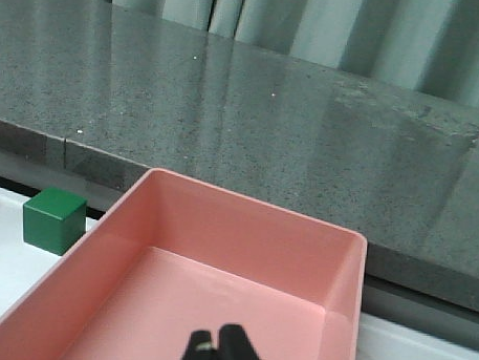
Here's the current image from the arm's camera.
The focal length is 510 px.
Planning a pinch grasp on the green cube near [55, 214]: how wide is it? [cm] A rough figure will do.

Somewhere near 6 cm.

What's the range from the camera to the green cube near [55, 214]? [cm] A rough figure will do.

55 cm or so.

